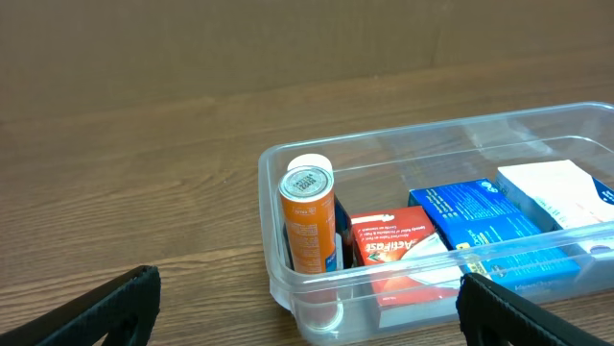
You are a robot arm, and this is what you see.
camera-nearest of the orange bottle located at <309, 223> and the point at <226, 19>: orange bottle located at <309, 223>
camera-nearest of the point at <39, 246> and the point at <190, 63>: point at <39, 246>
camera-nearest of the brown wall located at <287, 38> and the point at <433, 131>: point at <433, 131>
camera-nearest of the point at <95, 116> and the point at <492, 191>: point at <492, 191>
